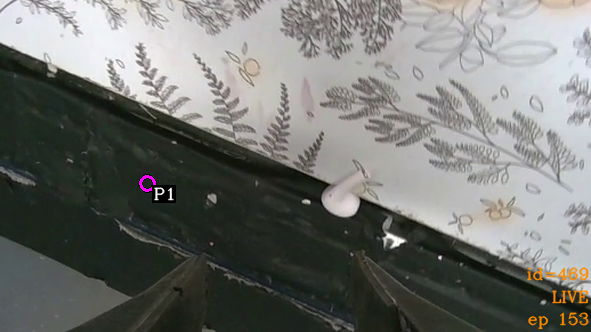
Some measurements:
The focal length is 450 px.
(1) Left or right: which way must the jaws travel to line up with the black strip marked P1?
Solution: left
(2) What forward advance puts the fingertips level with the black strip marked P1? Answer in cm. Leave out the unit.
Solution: 9.0
